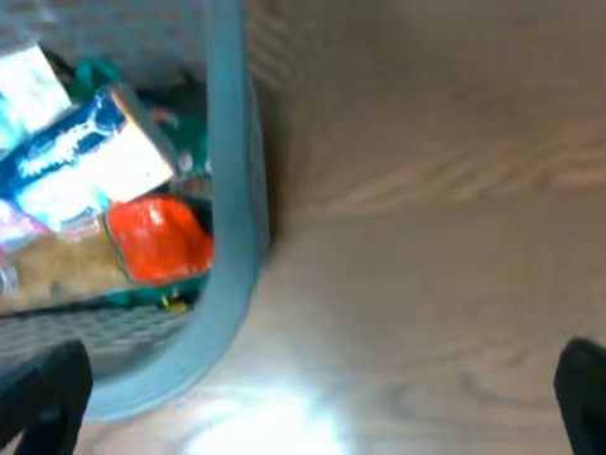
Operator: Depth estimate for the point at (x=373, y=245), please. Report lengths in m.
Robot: 0.442 meters
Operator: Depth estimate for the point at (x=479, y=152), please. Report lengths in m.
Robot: 0.438 meters
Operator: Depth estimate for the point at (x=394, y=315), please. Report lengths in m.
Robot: 0.429 meters
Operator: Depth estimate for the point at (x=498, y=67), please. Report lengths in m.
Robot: 0.447 meters
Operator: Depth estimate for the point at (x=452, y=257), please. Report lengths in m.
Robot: 0.428 meters
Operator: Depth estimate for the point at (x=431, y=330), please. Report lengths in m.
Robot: 0.422 meters
